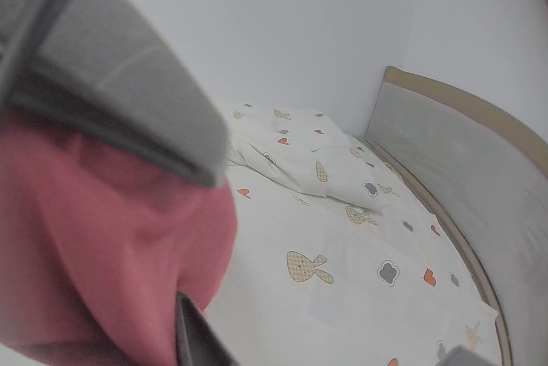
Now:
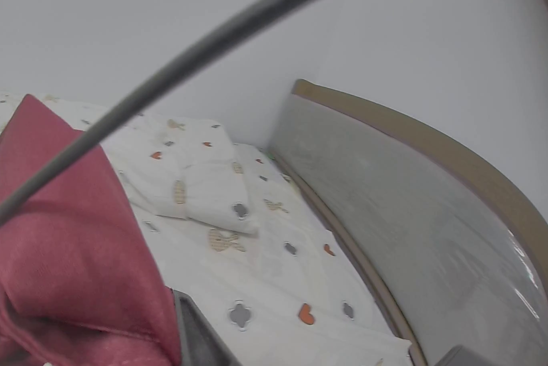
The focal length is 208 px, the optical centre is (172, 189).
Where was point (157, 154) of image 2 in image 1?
[284, 140]
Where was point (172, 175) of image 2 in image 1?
[309, 157]
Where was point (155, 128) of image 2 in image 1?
[266, 117]
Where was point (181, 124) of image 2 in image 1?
[286, 113]
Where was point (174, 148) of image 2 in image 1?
[292, 136]
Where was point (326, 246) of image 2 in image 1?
[432, 227]
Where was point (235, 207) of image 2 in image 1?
[366, 186]
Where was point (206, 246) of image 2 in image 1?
[347, 219]
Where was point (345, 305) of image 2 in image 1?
[452, 276]
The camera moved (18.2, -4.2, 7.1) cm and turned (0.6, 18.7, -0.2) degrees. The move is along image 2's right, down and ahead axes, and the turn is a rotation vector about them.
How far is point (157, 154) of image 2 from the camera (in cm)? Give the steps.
Same point in image 1: (284, 140)
Lens distortion: too large to triangulate
Depth ≈ 60.0 cm
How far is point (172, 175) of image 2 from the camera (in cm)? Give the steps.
Same point in image 1: (309, 157)
Lens distortion: too large to triangulate
Depth ≈ 48.0 cm
